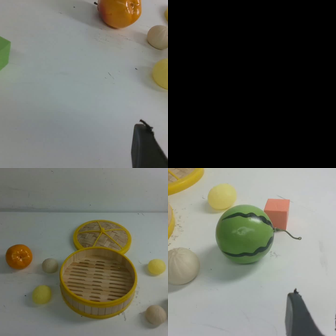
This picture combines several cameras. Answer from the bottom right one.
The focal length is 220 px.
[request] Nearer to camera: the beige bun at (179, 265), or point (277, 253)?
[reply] The beige bun at (179, 265) sits closer.
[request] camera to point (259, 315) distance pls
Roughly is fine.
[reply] Approximately 25 centimetres.
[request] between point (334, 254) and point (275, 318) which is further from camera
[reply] That's point (334, 254).
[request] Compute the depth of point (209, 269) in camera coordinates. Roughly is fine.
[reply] Its depth is about 30 centimetres.
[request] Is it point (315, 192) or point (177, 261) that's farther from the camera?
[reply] Point (315, 192) sits farther back.
